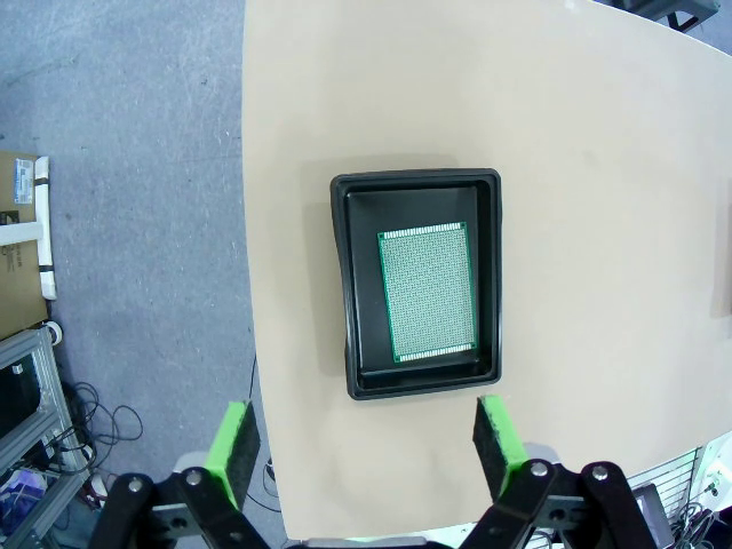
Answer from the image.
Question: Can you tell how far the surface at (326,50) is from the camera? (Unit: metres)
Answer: Close to 0.319 m.

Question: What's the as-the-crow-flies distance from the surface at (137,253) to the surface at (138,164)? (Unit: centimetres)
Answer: Around 28.0 cm.

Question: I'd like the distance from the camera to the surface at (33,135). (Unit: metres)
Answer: Maybe 1.032 m.

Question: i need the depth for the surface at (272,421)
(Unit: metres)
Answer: Around 0.372 m.

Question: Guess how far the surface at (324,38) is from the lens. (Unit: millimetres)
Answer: Looks like 316 mm.

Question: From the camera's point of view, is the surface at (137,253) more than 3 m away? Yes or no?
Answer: No.

